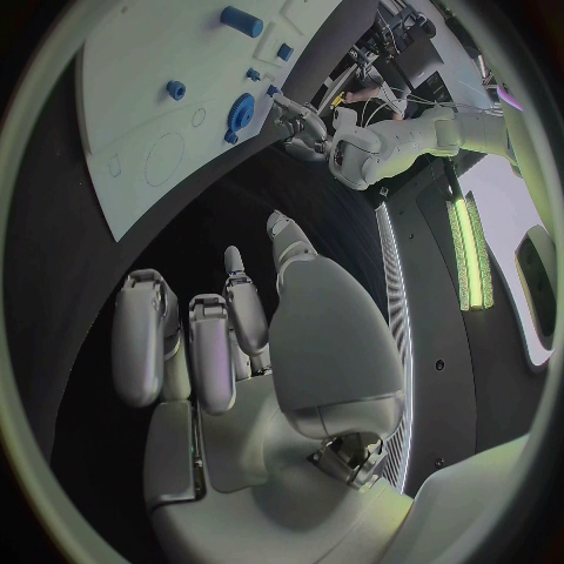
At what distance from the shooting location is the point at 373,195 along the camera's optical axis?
2.50 meters

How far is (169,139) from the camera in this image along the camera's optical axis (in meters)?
0.13

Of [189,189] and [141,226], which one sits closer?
[141,226]

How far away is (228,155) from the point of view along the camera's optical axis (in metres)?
0.33

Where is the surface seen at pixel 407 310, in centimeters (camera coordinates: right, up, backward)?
(122.8, -22.1, -120.1)

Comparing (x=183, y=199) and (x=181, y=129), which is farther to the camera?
(x=183, y=199)

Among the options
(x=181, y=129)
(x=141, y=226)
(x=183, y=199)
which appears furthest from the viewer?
(x=183, y=199)

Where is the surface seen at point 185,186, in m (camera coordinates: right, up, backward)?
(-0.177, 0.147, -0.253)

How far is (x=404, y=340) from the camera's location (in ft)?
3.56

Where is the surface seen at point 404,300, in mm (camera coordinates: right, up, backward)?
(1263, -147, -1276)

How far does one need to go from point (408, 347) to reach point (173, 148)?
5.338 ft

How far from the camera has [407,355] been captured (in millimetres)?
1004

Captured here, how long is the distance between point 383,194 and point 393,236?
97.5 cm

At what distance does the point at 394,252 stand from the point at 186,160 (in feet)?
7.19

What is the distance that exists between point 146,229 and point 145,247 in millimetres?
32

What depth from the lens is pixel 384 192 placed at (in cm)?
228.6

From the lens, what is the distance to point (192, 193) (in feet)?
0.95

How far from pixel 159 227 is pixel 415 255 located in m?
2.04

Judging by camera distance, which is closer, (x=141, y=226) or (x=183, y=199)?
(x=141, y=226)

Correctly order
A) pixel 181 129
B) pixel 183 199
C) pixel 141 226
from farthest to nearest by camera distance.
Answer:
1. pixel 183 199
2. pixel 141 226
3. pixel 181 129

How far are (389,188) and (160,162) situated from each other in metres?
3.15

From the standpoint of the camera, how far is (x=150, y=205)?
0.17 m

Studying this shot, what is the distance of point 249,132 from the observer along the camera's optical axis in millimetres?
316
